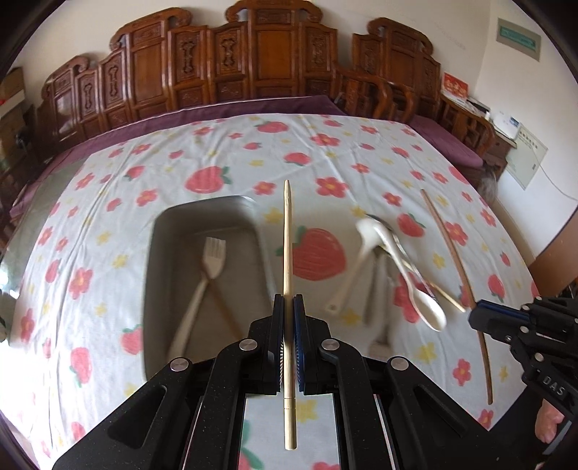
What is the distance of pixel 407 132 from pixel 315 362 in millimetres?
752

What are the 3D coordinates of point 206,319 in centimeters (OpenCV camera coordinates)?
(-8.6, 7.7, 21.3)

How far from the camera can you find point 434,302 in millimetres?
224

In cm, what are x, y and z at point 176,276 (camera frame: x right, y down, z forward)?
(-13.4, 3.6, 24.0)

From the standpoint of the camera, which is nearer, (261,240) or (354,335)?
(354,335)

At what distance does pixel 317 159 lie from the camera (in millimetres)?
407

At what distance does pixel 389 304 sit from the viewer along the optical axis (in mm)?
235

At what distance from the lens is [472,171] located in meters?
0.844

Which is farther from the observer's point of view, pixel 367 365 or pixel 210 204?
pixel 210 204

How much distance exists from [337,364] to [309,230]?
9.19 inches

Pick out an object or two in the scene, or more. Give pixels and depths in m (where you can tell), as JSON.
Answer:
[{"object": "cream fork", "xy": [208, 268], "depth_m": 0.244}, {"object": "white ladle", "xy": [354, 268], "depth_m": 0.263}, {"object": "pale chopstick", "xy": [287, 239]}, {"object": "strawberry tablecloth", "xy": [108, 217], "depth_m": 0.296}]

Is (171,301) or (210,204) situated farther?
(210,204)

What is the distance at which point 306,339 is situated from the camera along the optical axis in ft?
0.272

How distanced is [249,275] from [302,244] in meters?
0.078

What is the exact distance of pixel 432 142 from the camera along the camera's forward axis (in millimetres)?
766

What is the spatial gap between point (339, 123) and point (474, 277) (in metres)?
0.502

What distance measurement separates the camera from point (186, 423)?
48 millimetres

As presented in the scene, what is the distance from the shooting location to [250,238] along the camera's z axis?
280 mm
